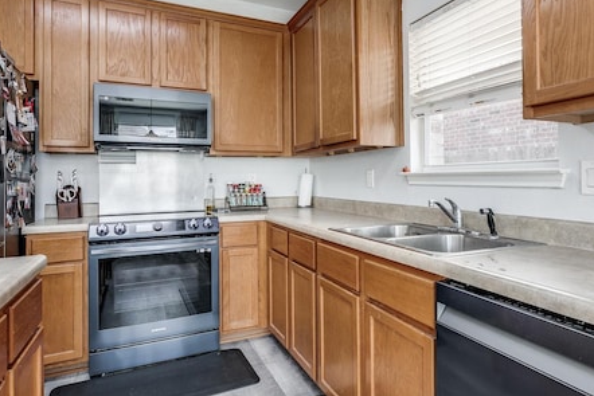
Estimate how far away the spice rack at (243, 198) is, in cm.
332.8
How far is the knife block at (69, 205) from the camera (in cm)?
270.5
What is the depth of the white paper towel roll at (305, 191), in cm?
346.4
